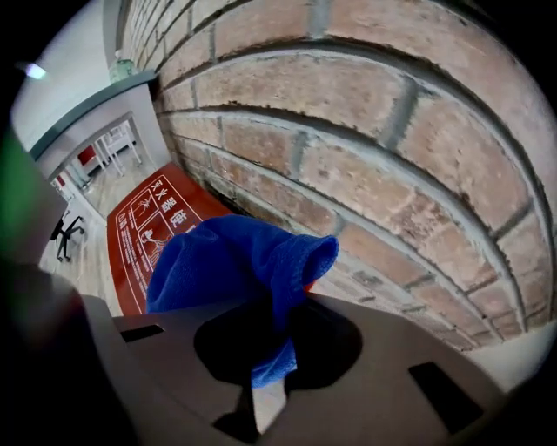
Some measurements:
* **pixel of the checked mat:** Not in view
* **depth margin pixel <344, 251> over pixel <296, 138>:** 0.056 m
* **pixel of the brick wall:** <365, 147>
